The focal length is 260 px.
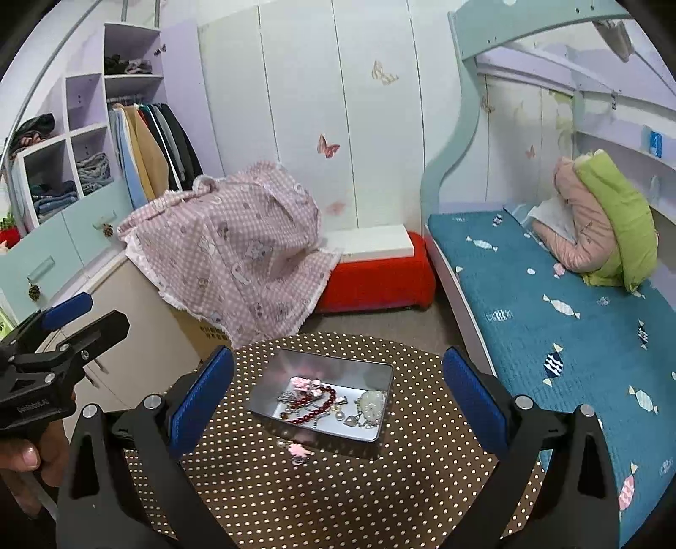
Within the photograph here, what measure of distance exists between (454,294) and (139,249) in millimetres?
1273

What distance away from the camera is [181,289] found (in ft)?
2.803

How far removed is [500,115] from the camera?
1049mm

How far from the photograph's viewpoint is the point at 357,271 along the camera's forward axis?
1.268 metres

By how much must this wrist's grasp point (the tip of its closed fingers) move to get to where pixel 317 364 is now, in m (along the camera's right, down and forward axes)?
(-0.025, 0.072, 0.174)

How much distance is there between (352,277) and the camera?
128.6cm

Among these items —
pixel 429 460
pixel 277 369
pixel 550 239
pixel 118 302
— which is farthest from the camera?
pixel 550 239

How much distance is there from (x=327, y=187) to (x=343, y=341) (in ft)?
3.834

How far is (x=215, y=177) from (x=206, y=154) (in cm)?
15.0

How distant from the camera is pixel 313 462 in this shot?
239 mm

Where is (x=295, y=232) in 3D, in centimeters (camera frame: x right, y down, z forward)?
(-18.9, -19.0, 115.7)

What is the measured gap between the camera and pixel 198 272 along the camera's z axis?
81.2 centimetres

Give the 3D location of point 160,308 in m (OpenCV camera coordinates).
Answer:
(-0.783, 0.148, 0.950)

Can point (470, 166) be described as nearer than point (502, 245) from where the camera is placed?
No

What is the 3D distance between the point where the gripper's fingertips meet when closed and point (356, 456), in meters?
0.196

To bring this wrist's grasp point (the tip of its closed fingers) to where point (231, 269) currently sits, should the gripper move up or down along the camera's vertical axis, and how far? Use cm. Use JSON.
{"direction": "up", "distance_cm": 5.4}

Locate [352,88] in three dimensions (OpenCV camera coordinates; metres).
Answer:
(0.075, -0.956, 1.082)

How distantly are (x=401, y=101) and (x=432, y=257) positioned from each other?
0.850m

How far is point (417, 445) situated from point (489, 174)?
150.7 centimetres

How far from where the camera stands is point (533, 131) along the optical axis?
104.9 centimetres

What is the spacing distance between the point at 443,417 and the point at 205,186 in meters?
1.244

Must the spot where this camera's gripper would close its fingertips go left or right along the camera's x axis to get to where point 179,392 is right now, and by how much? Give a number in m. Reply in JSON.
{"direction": "left", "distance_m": 0.055}

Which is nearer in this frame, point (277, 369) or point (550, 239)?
point (277, 369)

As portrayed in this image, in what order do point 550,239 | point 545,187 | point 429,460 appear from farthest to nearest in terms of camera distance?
point 545,187
point 550,239
point 429,460

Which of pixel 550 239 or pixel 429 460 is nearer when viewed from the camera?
pixel 429 460

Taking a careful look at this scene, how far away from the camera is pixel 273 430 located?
25.6 cm

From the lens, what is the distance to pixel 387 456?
23.3cm
